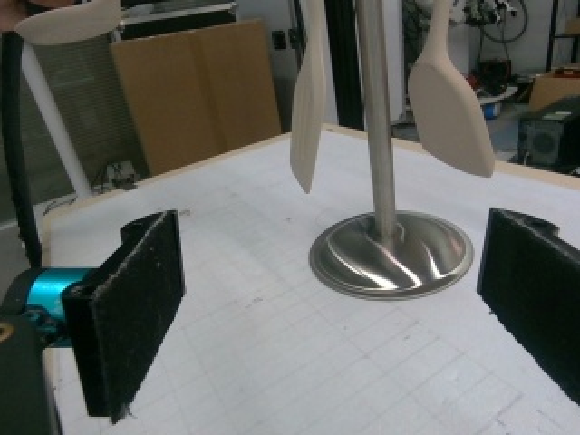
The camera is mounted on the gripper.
How far does pixel x=550, y=343 lie from the point of view of this shot?
Approx. 7 cm
Check if pixel x=537, y=149 is closer to camera than pixel x=125, y=87. Reply YES or NO.
YES
I need to know if pixel x=171, y=51 is closer than 300 cm to the camera. Reply YES or NO.
YES
Pixel x=377, y=48 — depth?
Approx. 29 cm
